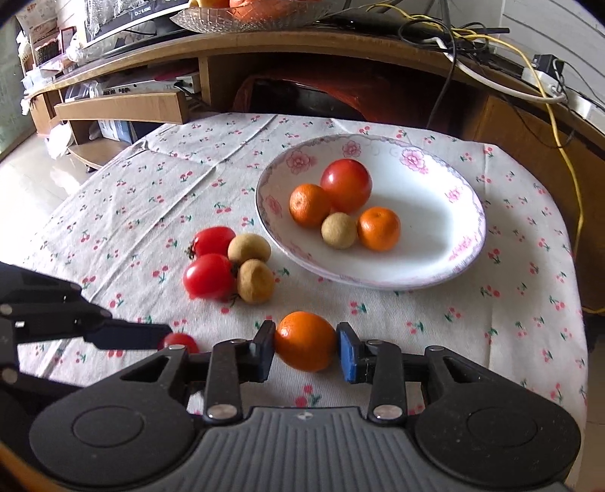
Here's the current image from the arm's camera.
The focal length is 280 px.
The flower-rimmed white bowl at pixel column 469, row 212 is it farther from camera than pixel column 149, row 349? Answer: yep
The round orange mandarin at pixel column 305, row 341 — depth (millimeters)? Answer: Its depth is about 127 mm.
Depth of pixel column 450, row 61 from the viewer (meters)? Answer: Depth: 0.221 m.
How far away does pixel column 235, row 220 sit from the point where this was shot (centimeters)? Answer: Maybe 23.5 cm.
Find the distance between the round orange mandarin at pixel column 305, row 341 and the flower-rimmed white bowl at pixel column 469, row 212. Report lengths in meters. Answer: My estimate is 0.170 m.
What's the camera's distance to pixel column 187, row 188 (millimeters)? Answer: Approximately 265 mm.
